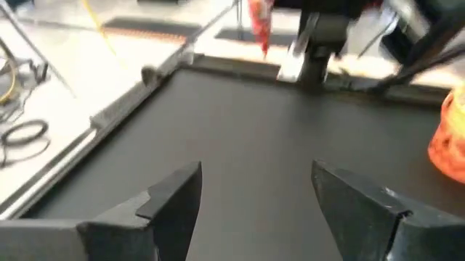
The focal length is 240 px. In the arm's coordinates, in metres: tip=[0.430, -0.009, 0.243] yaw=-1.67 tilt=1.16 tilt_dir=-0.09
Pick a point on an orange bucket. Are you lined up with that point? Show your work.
Orange bucket: at (446, 148)
Spot straight below the gripper: below the image
Offset right in the image ≈ 0.326 m
Offset up in the image ≈ 0.188 m
Image right, in the arm's axes = (cos(yaw), sin(yaw)) = (cos(-1.67), sin(-1.67)) = (-0.099, -0.995)
Image up, in the arm's axes = (-sin(yaw), cos(yaw)) = (0.995, -0.099)
Move = offset right · image right + offset up · image up = 0.326 · (-0.099, -0.995) + 0.188 · (0.995, -0.099) = (0.155, -0.343) m
Target = tip + move = (0.430, -0.009) + (0.155, -0.343) = (0.585, -0.352) m
Length of the move = √(0.155² + (-0.343)²) = 0.376 m
Lined up (within 0.02 m)? 0.376 ≥ 0.02, so no
